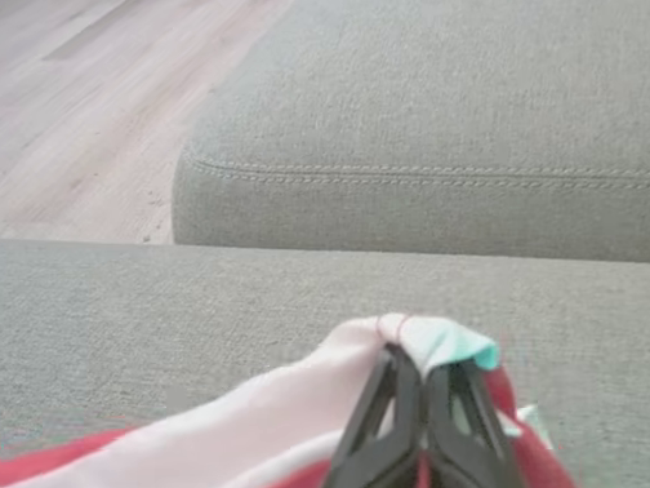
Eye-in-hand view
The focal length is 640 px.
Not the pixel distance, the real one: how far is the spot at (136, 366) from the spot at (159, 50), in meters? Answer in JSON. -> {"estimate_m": 1.501}
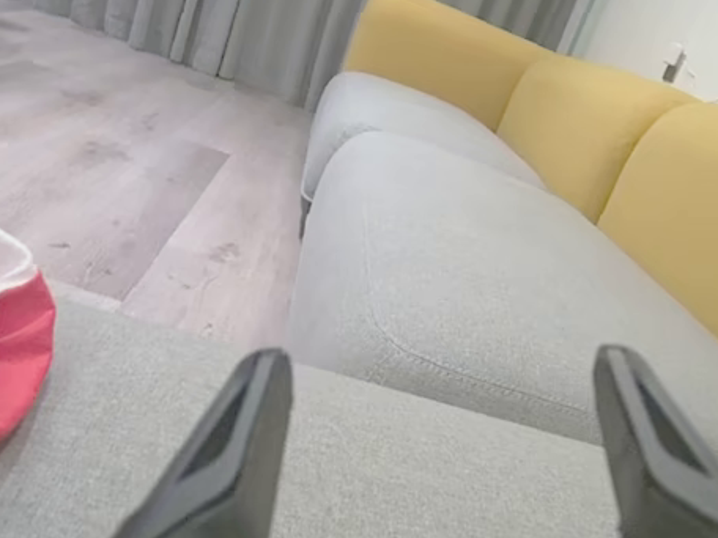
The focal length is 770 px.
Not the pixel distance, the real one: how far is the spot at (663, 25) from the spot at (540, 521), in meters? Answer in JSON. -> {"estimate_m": 2.547}
